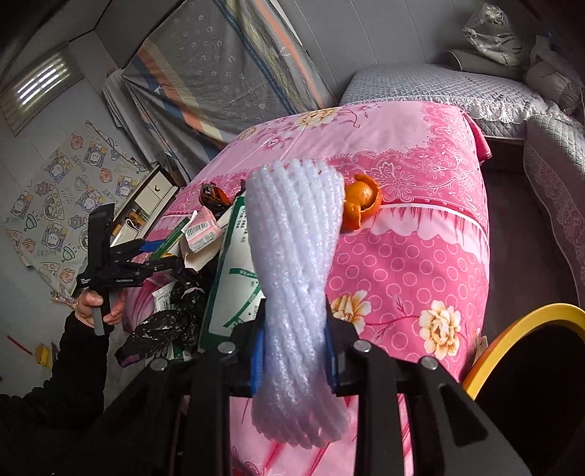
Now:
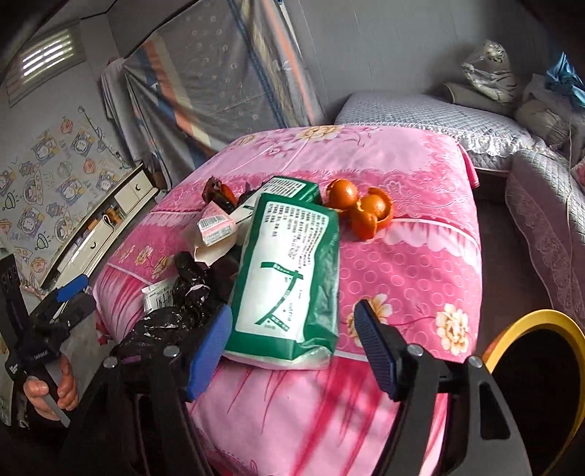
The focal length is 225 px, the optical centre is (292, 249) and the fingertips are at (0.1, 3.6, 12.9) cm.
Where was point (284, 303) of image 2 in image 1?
[249, 307]
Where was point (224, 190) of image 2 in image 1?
[218, 192]
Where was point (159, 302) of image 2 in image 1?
[166, 304]
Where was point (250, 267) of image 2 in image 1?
[221, 274]
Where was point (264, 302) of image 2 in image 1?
[231, 307]
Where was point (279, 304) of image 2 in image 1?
[244, 307]
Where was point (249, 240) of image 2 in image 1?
[224, 246]
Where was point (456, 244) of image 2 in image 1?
[453, 230]
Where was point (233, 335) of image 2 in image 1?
[205, 337]
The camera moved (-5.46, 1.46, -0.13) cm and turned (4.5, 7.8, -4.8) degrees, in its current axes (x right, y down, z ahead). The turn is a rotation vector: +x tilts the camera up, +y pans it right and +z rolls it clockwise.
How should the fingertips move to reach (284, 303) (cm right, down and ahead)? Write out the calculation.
Match in image 1: (249, 307)
Lens distortion: small
Corrected for the turn = (249, 307) rotated by (-4.5, -7.8, 4.8) degrees = (209, 324)
Shift in x = 209 - 284 = -75 px
Pixels from centre = 209 - 292 = -83 px
Depth = (focal length * move right - pixels from centre * move ahead) / shift = (225 * (-5.46) - (-83) * (-0.13)) / (-75) = (-1228.5 - 10.79) / (-75) = -1239.29 / (-75) = 16.5 cm
Right of the camera = (x - centre x) * depth / focal length = (284 - 292) * 16.5 / 225 = -0.6 cm
Down from the camera = (y - centre y) * depth / focal length = (303 - 249) * 16.5 / 225 = 4.0 cm
From the fingertips = (right, down, depth) - fingertips = (-0.6, 4.0, 16.5) - (0.1, 3.6, 12.9) = (-0.7, 0.4, 3.6) cm
Would closing now pinch that exact spot? no
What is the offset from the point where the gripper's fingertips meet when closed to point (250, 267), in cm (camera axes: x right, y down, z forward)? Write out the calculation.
Match in image 1: (221, 274)
Lens distortion: small
Corrected for the turn = (221, 274) rotated by (-4.5, -7.8, 4.8) degrees = (182, 286)
Shift in x = 182 - 250 = -68 px
Pixels from centre = 182 - 292 = -110 px
Depth = (focal length * move right - pixels from centre * move ahead) / shift = (225 * (-5.46) - (-110) * (-0.13)) / (-68) = (-1228.5 - 14.3) / (-68) = -1242.8 / (-68) = 18.3 cm
Right of the camera = (x - centre x) * depth / focal length = (250 - 292) * 18.3 / 225 = -3.4 cm
Down from the camera = (y - centre y) * depth / focal length = (267 - 249) * 18.3 / 225 = 1.5 cm
From the fingertips = (right, down, depth) - fingertips = (-3.4, 1.5, 18.3) - (0.1, 3.6, 12.9) = (-3.5, -2.1, 5.4) cm
Would closing now pinch that exact spot? no
